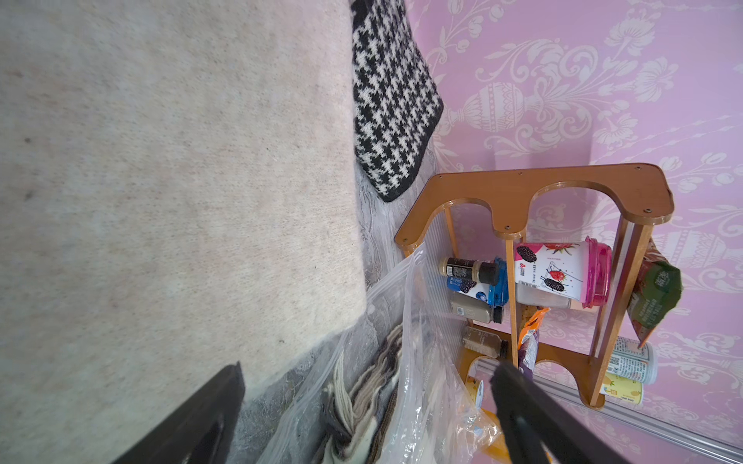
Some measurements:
Operator: Do I correct left or right to get aligned with the houndstooth cloth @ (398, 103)?
Options: left | right
Robot: right
Operator: Along the gripper's pointing direction, how far is the fingertip plane from the houndstooth cloth?
Options: 29.0 cm | 57.1 cm | 40.7 cm | 80.1 cm
Robot: 29.0 cm
Operator: In the gripper frame, how far must I translate up or down so I'm aligned with the houndstooth cloth?
Options: down 7.1 cm | up 7.1 cm
Robot: up 7.1 cm
